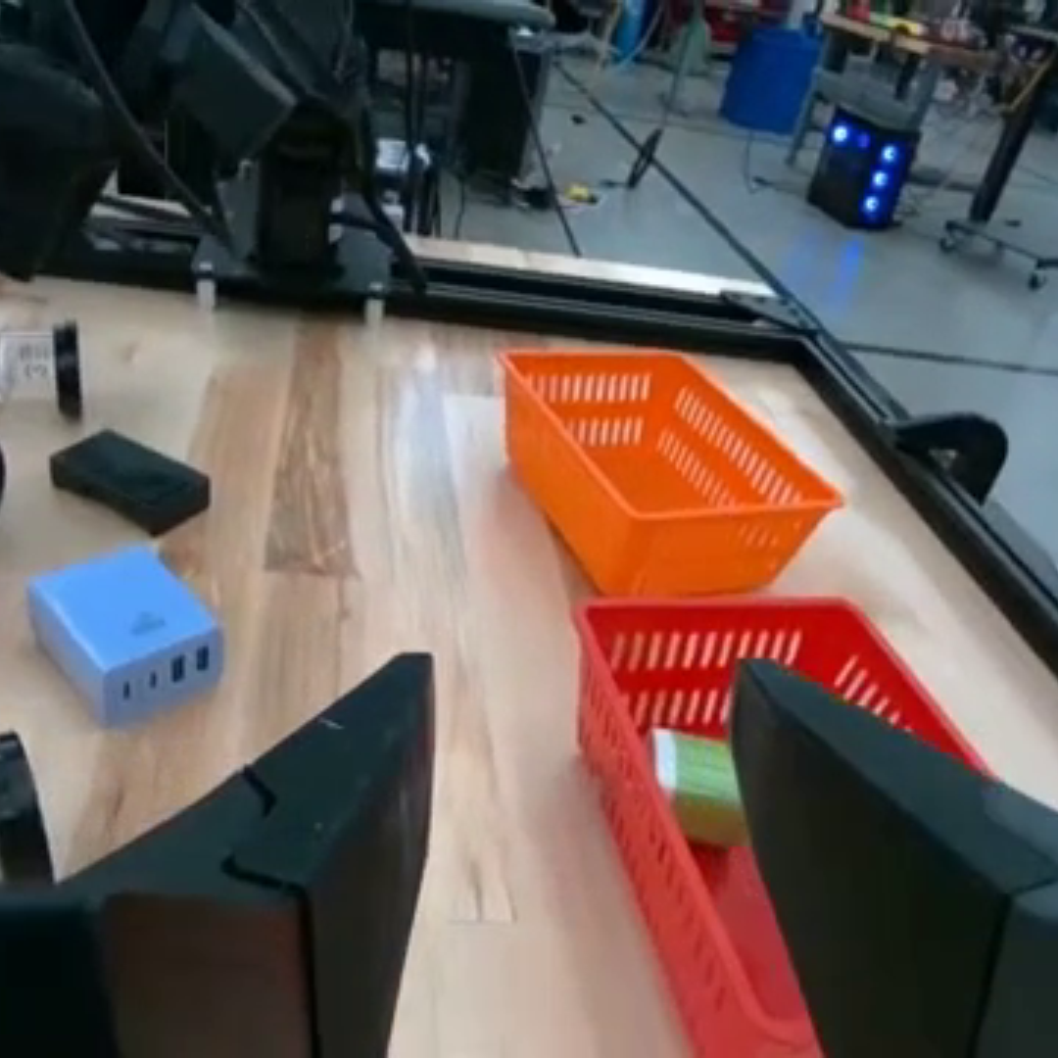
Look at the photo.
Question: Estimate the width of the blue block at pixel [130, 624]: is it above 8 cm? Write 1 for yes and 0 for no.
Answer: 0

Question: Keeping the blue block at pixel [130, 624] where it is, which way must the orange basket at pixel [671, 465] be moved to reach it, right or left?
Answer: Left

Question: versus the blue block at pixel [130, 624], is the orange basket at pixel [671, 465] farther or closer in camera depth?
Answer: Farther

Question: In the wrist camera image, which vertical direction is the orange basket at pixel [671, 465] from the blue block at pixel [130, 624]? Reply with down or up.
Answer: Up

